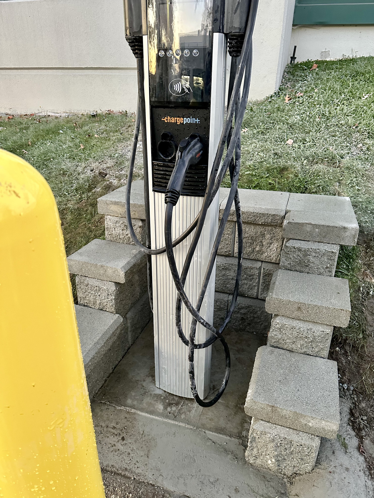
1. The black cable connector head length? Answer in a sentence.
A ruler laid along the black cable connector head would read about 0.8 ft.
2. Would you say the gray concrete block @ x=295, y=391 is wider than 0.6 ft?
yes
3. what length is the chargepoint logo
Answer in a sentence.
The actual length of the chargepoint logo is close to 0.4 ft.
